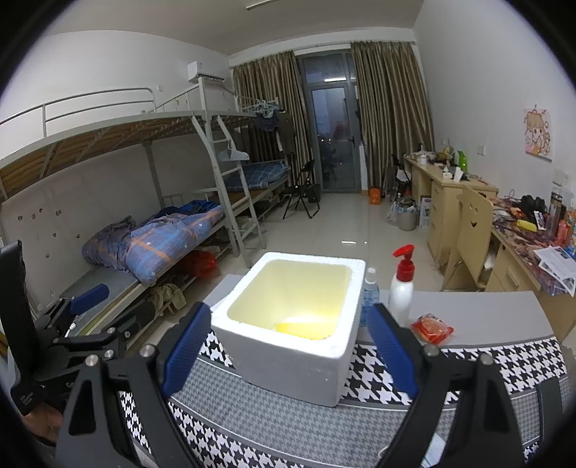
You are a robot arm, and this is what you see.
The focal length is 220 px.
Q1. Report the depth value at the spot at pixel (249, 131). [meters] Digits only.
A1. 3.65

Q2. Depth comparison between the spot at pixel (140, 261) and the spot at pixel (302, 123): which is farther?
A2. spot at pixel (302, 123)

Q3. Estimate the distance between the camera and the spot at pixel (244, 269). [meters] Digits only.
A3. 2.06

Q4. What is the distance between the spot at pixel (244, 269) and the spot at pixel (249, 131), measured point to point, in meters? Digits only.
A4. 2.83

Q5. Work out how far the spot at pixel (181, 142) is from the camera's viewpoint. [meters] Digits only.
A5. 2.49

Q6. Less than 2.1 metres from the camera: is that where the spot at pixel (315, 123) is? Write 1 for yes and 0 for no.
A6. 0

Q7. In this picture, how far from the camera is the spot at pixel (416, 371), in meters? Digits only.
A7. 0.06

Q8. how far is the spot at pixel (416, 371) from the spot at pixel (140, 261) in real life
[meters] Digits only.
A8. 1.40

